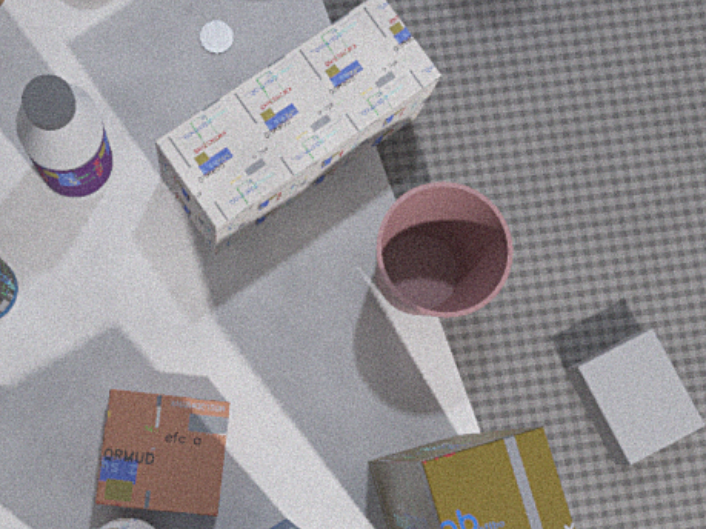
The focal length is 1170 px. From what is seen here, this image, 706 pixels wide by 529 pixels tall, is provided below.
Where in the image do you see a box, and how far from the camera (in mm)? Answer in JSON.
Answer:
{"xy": [634, 397], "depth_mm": 808}

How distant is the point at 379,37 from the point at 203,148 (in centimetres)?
13.4

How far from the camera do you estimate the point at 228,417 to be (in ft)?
2.547

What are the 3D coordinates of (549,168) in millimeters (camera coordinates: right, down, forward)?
(141, -69, 861)

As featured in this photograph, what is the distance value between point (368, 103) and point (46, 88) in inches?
8.01

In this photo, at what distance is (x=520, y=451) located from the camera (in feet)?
2.002

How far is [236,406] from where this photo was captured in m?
0.804

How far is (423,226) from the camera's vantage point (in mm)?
821

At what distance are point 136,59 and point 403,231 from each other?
0.749ft

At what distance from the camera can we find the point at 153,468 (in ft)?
2.507

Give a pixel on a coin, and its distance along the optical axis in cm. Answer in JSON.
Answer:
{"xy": [216, 37], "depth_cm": 84.4}

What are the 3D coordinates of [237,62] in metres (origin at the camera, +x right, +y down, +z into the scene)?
(-0.083, -0.146, 0.845)

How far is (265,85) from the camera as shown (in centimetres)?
74.4

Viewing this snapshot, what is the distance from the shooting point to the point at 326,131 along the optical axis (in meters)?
0.744

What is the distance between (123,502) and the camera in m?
0.758

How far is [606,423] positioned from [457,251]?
0.507ft
